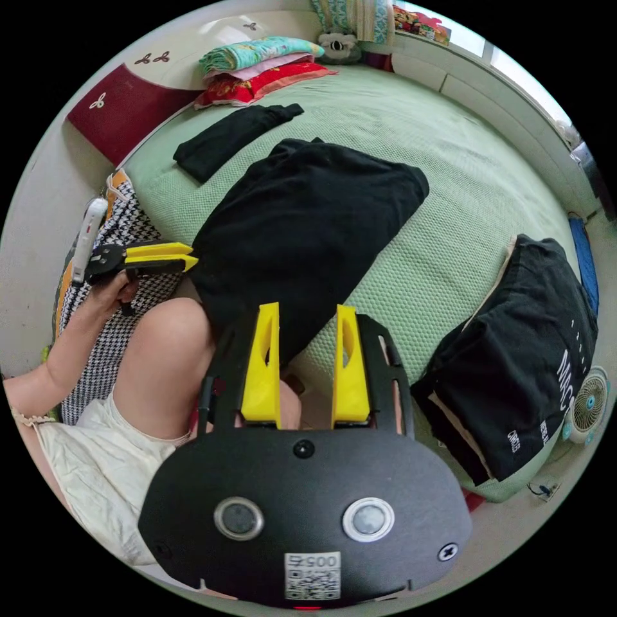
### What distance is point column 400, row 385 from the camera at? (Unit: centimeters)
About 6.9 cm

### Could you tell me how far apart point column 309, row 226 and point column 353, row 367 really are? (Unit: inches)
About 7.6 in

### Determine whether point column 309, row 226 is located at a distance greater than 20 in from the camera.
Nope

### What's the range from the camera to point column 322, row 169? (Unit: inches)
About 9.0 in

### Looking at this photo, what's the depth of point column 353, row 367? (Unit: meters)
About 0.077 m

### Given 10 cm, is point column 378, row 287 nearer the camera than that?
Nope

